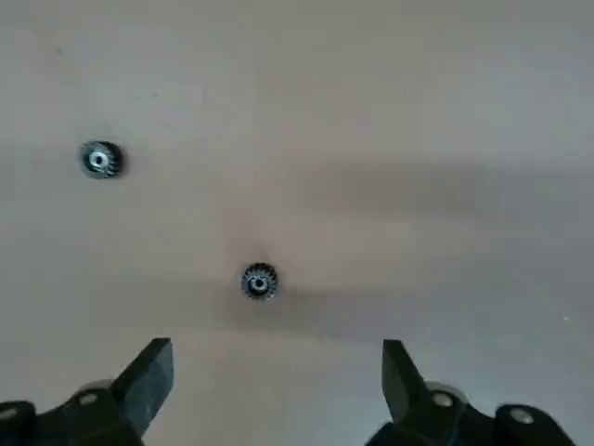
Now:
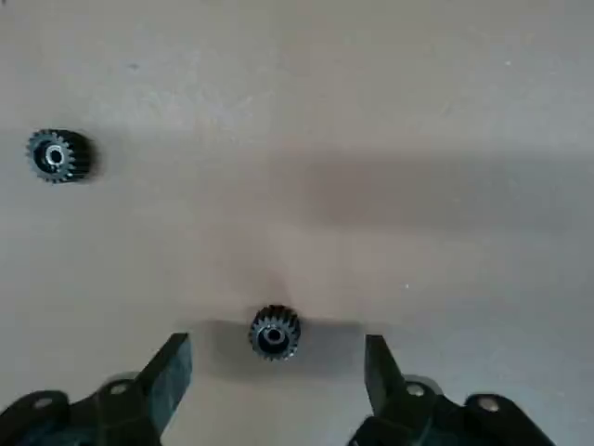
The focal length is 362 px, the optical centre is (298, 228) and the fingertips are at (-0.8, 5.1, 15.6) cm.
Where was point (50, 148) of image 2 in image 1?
[95, 154]
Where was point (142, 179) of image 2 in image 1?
[161, 177]
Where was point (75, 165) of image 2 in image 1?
[114, 167]
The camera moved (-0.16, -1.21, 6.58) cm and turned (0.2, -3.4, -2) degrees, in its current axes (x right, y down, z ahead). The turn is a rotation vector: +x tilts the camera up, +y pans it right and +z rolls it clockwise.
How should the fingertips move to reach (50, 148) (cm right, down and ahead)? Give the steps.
Same point in image 1: (95, 154)
Lens distortion: small
Without the rotation = (95, 154) rotated by (-0.2, 3.4, 2) degrees = (125, 151)
Shift in x = 125 - 50 = 75 px
Pixels from centre = 125 - 298 = -173 px
Depth = (focal length * move right - pixels from centre * move ahead) / shift = (362 * (-0.16) - (-173) * 6.58) / 75 = (-57.92 - (-1138.34)) / 75 = 1080.42 / 75 = 14.4 cm
Right of the camera = (x - centre x) * depth / focal length = (50 - 298) * 14.4 / 362 = -9.9 cm
Down from the camera = (y - centre y) * depth / focal length = (148 - 228) * 14.4 / 362 = -3.2 cm
From the fingertips = (right, down, depth) - fingertips = (-9.9, -3.2, 14.4) - (-0.8, 5.1, 15.6) = (-9.1, -8.3, -1.2) cm
Between the fingers? no
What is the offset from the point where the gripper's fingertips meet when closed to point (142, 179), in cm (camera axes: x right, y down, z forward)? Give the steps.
Same point in image 1: (161, 177)
Lens distortion: small
Without the rotation = (161, 177) rotated by (-0.2, 3.4, 2) degrees = (187, 175)
Shift in x = 187 - 142 = 45 px
Pixels from centre = 187 - 298 = -111 px
Depth = (focal length * move right - pixels from centre * move ahead) / shift = (362 * (-0.16) - (-111) * 6.58) / 45 = (-57.92 - (-730.38)) / 45 = 672.46 / 45 = 14.9 cm
Right of the camera = (x - centre x) * depth / focal length = (142 - 298) * 14.9 / 362 = -6.4 cm
Down from the camera = (y - centre y) * depth / focal length = (179 - 228) * 14.9 / 362 = -2.0 cm
From the fingertips = (right, down, depth) - fingertips = (-6.4, -2.0, 14.9) - (-0.8, 5.1, 15.6) = (-5.6, -7.1, -0.7) cm
Between the fingers? no
